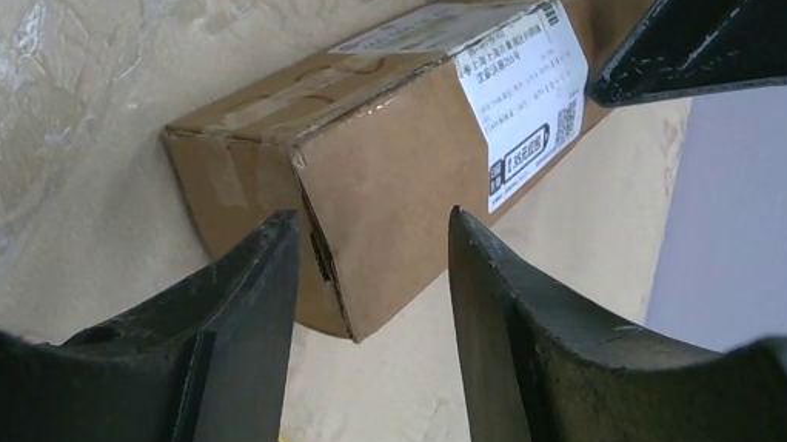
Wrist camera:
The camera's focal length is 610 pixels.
Lateral offset direction of the box at (452, 103) relative to the TCP: left or right? Answer: right
My fingers vs the white label at (524, 73): how far apart, left to right, in inches? Roughly is fine. Answer: 2 inches to the right
What depth would a depth sensor at the camera report for the white label at (524, 73), in inches? Roughly is fine. Answer: 9 inches
